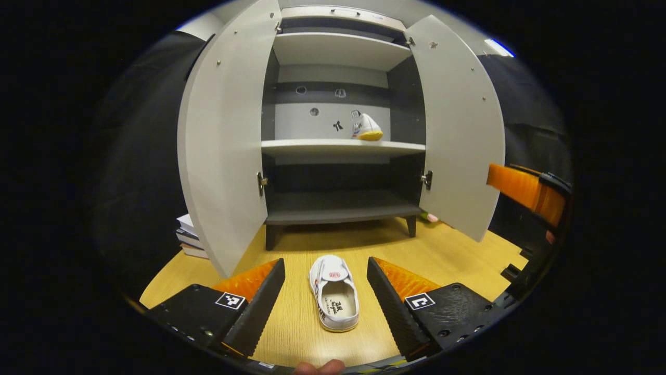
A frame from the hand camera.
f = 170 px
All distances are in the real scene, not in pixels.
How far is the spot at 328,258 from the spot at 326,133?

0.501 meters

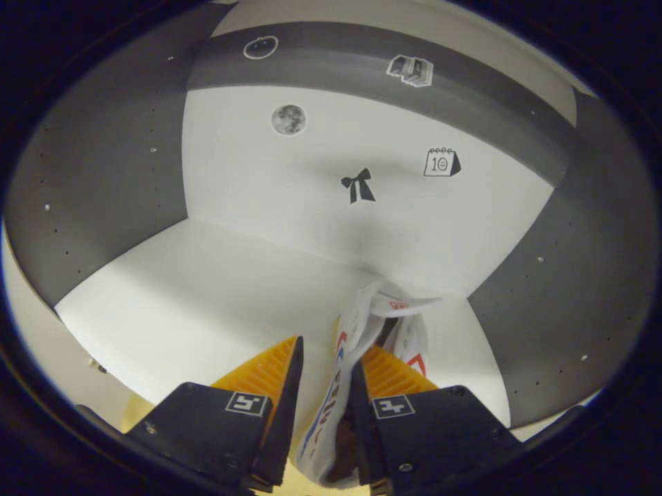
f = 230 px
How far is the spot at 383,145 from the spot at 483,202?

0.135 meters

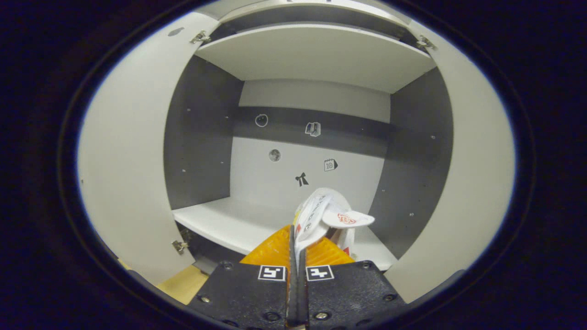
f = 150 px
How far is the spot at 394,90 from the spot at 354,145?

0.241 meters

